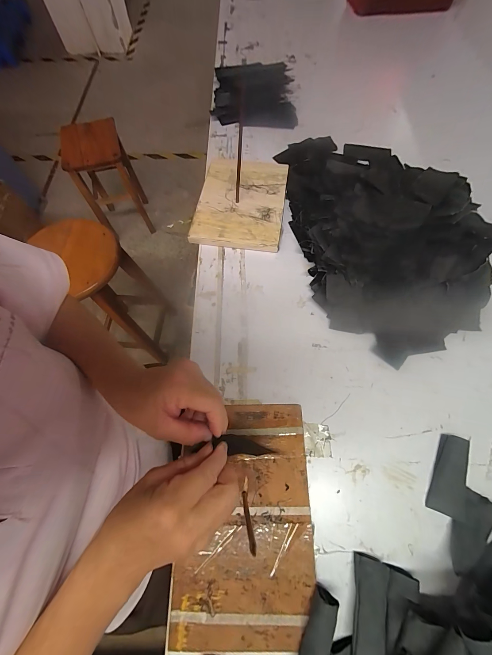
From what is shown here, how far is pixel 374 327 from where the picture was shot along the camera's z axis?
458mm

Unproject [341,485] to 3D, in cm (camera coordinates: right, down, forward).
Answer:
(13.6, 22.6, 37.7)

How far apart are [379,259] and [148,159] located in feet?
6.839

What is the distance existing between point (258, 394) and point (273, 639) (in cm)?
28.2

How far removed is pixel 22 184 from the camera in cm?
167.0

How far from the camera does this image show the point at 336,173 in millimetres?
511

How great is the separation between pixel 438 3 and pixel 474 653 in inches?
71.66

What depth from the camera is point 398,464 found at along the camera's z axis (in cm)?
38.7

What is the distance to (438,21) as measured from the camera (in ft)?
3.305

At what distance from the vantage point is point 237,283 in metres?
0.521

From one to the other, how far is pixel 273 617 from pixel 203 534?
23.8 centimetres

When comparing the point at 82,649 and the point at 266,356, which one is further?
the point at 266,356

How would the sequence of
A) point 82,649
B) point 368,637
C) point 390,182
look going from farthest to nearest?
point 390,182 → point 368,637 → point 82,649

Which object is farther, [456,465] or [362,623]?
[456,465]

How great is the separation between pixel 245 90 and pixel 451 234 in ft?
2.251

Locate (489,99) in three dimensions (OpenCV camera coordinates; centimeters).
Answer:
(71.9, -67.5, 78.0)

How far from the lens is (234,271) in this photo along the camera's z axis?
52.9 centimetres

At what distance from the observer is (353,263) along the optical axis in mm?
454

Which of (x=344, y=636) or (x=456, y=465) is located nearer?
(x=344, y=636)

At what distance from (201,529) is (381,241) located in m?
0.467

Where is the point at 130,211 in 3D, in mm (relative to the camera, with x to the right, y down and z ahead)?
(-733, -741, 1677)

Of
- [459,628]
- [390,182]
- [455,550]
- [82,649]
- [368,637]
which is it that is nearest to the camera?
[82,649]

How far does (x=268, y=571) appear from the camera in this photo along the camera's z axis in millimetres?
328
